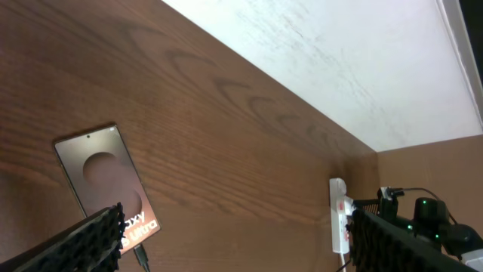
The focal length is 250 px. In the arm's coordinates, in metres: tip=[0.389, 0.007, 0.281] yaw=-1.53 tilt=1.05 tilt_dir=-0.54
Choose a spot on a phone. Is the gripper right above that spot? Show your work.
Phone: at (93, 154)
Spot straight below the gripper: (73, 222)
Gap right in the picture ≈ 0.002 m
Gap up in the picture ≈ 0.084 m
Picture right, in the arm's axes = (cos(yaw), sin(yaw)) = (cos(-1.53), sin(-1.53)) = (0.041, -0.999)
Picture up, in the arm's axes = (-sin(yaw), cos(yaw)) = (0.999, 0.041)
Move = gap right * picture right + gap up * picture up = 0.002 * (0.041, -0.999) + 0.084 * (0.999, 0.041) = (0.084, 0.001) m
Target = tip + move = (0.389, 0.007) + (0.084, 0.001) = (0.473, 0.008) m
Length of the move = sqrt(0.084^2 + 0.001^2) = 0.084 m
Lined up (within 0.02 m)? 0.084 >= 0.02, so no
